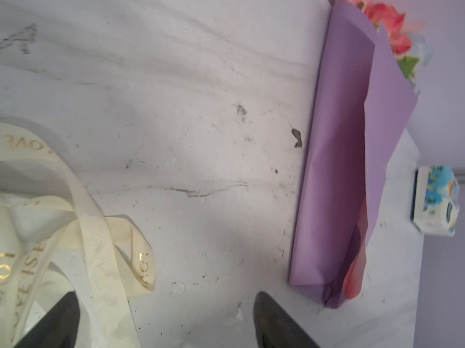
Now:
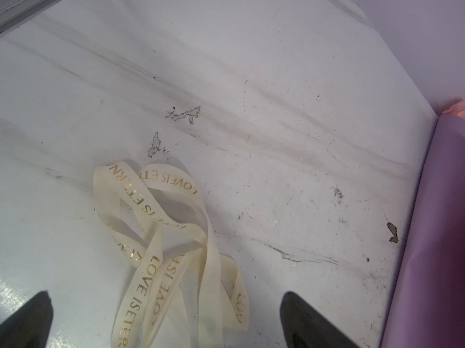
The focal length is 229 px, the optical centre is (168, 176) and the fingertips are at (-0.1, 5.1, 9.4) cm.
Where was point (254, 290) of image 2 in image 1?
[160, 241]
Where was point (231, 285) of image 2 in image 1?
[130, 247]
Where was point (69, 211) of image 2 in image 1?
out of view
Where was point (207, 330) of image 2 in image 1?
[109, 306]
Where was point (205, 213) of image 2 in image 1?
[68, 176]
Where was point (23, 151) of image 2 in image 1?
out of view
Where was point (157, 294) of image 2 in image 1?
[15, 300]
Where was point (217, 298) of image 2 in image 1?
[113, 268]
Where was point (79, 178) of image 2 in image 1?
out of view
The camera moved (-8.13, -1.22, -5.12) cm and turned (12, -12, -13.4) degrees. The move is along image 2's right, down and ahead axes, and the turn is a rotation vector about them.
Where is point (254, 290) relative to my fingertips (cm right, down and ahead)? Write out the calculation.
In image 1: (160, 241)
Lens distortion: small
Without the rotation = (160, 241) rotated by (-12, 12, 13.4) degrees = (187, 299)
Parallax in x = 187 − 254 = -67 px
Pixels from centre = 187 − 168 = 19 px
Depth = (focal length × move right − pixels from centre × move ahead) / parallax = (229 × (-8.13) − 19 × (-5.12)) / (-67) = (-1861.77 − (-97.28)) / (-67) = -1764.49 / (-67) = 26.3 cm
Right of the camera ≈ 9.8 cm
Down from the camera ≈ 12.2 cm
Offset = (right, down, depth) − fingertips = (9.8, 12.2, 26.3) − (-0.1, 5.1, 9.4) = (9.9, 7.1, 16.9) cm
Between the fingers? no
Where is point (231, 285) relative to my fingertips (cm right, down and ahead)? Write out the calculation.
In image 1: (130, 247)
Lens distortion: small
Without the rotation = (130, 247) rotated by (-12, 12, 13.4) degrees = (155, 295)
Parallax in x = 155 − 231 = -76 px
Pixels from centre = 155 − 168 = -13 px
Depth = (focal length × move right − pixels from centre × move ahead) / parallax = (229 × (-8.13) − (-13) × (-5.12)) / (-76) = (-1861.77 − 66.56) / (-76) = -1928.33 / (-76) = 25.4 cm
Right of the camera ≈ 6.9 cm
Down from the camera ≈ 11.4 cm
Offset = (right, down, depth) − fingertips = (6.9, 11.4, 25.4) − (-0.1, 5.1, 9.4) = (7.0, 6.3, 16.0) cm
Between the fingers? no
